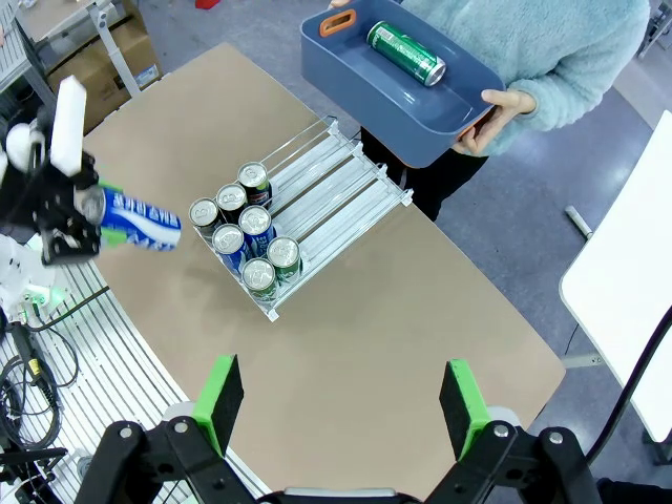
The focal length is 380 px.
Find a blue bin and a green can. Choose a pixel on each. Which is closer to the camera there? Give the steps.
Blue bin: pixel (416, 139), depth: about 50.4 cm
Green can: pixel (284, 254), depth: about 58.5 cm
Comparison: 50.4 < 58.5
Closer: blue bin
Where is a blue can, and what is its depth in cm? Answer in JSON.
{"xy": [229, 244], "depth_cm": 58.2}
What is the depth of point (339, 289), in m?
0.717
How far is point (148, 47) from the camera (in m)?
1.597
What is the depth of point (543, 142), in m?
1.965
